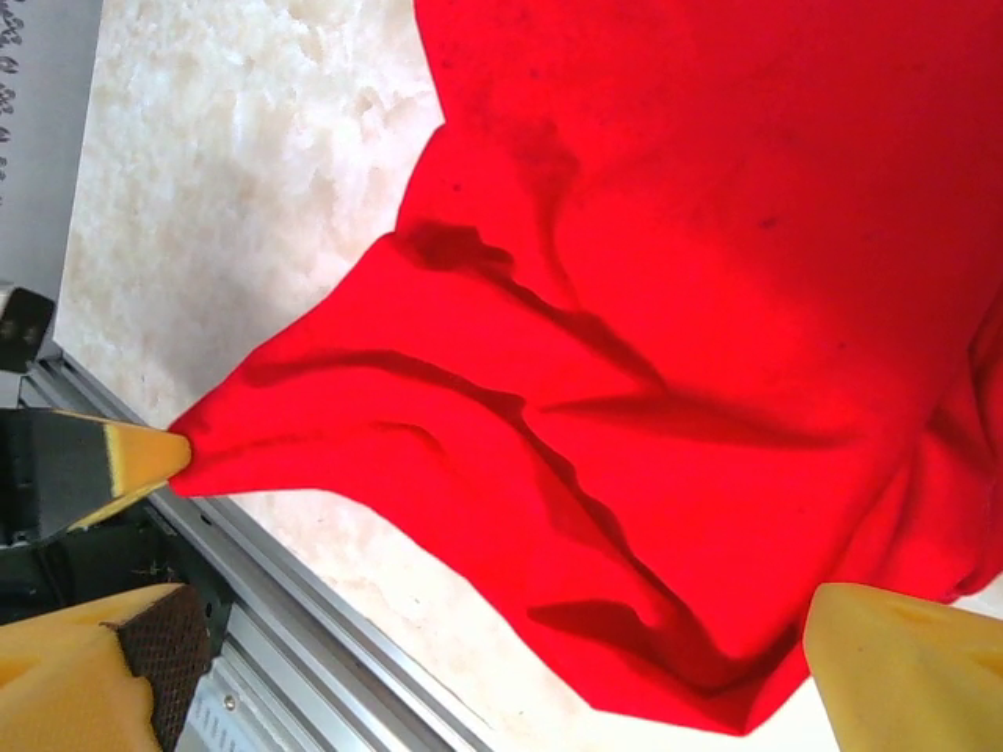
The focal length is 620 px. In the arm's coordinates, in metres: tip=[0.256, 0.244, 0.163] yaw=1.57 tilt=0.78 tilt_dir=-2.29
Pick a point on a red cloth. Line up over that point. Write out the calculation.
Red cloth: at (660, 364)
Where the gripper would land: (736, 505)
Offset right in the picture ≈ -0.028 m
Offset up in the picture ≈ 0.046 m
Picture right, in the arm's axes = (cos(yaw), sin(yaw)) = (cos(1.57), sin(1.57)) = (0.001, 1.000)
Picture up, in the arm's axes = (-sin(yaw), cos(yaw)) = (-1.000, 0.001)
Move = offset right × picture right + offset up × picture up = -0.028 × (0.001, 1.000) + 0.046 × (-1.000, 0.001) = (-0.046, -0.028) m
New position = tip + move = (0.256, 0.244) + (-0.046, -0.028) = (0.210, 0.216) m
Length of the move = √((-0.046)² + (-0.028)²) = 0.054 m
Lined up before the move (within 0.02 m)? 0.054 ≥ 0.02, so no
